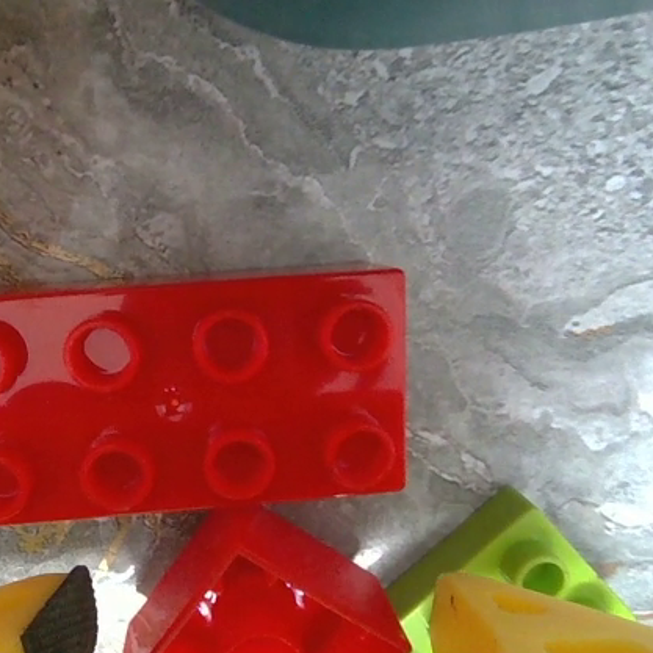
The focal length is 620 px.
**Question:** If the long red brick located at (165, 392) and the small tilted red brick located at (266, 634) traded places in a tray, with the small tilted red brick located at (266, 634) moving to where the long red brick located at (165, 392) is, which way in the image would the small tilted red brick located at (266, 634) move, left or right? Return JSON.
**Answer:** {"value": "left"}

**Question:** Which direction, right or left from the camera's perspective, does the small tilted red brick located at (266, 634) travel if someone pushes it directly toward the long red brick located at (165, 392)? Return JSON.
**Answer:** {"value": "left"}

